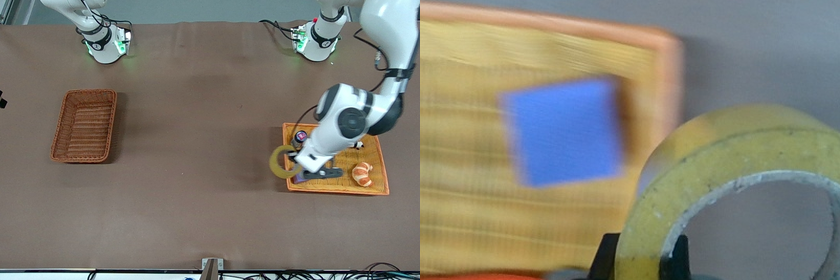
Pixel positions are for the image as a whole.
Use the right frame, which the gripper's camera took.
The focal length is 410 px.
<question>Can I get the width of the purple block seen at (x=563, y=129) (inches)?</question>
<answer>2.6 in</answer>
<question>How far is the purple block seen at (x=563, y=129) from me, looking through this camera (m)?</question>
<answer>0.247 m</answer>
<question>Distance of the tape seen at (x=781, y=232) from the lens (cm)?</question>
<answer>33.2 cm</answer>
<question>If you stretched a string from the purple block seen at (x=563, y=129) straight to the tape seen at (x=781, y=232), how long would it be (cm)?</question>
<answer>19.8 cm</answer>
